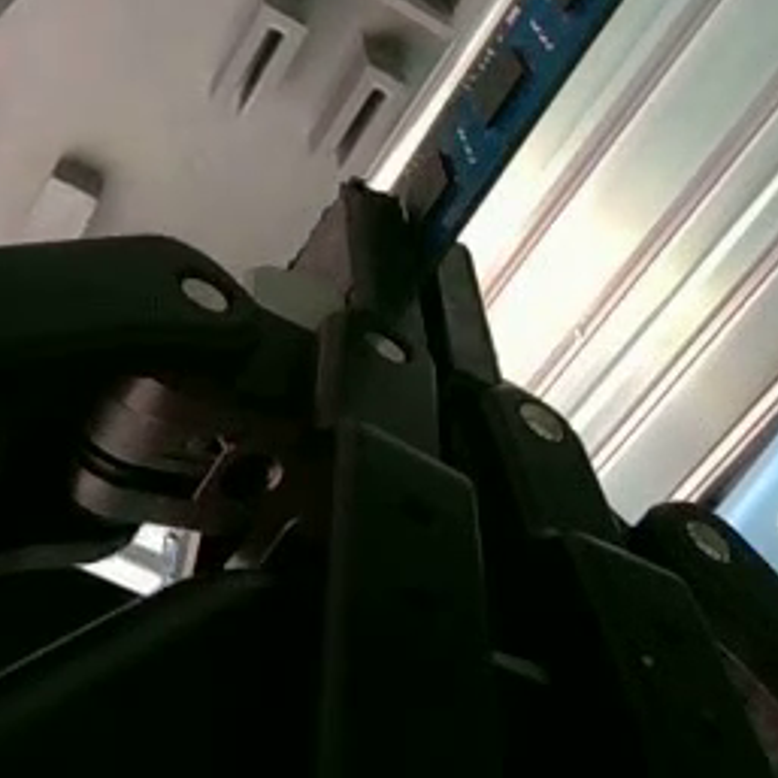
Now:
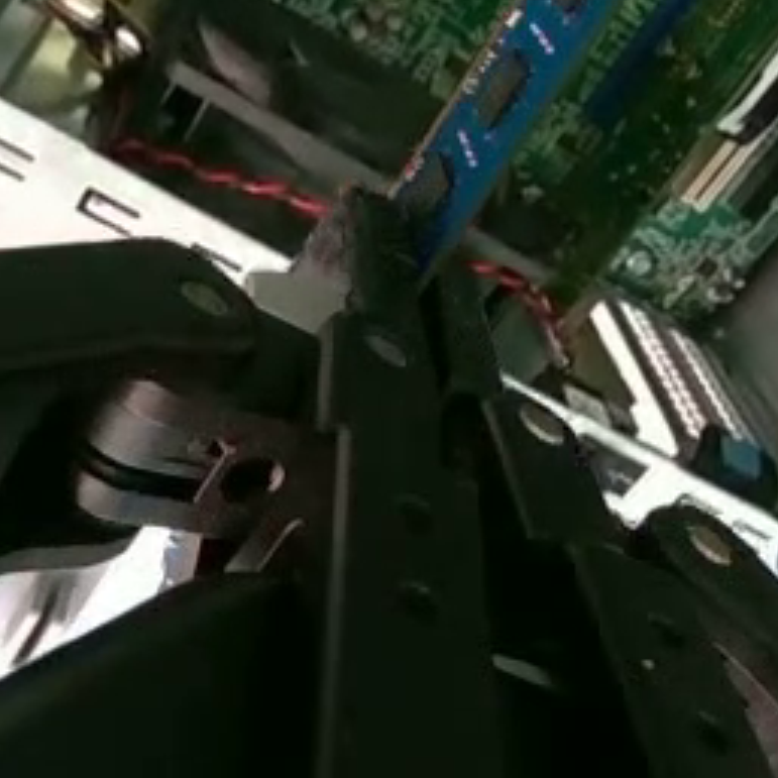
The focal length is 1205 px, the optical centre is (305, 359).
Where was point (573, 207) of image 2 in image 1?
out of view
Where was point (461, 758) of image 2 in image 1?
on the gripper
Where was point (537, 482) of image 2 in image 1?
on the gripper
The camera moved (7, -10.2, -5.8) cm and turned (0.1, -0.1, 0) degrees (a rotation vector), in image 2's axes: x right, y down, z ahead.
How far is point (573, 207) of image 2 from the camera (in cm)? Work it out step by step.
Match in image 1: out of view, so can't triangulate
Estimated depth ≈ 35.9 cm
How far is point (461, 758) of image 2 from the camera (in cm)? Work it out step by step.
Match in image 1: it moves with the camera, so can't triangulate
Estimated depth ≈ 7.5 cm
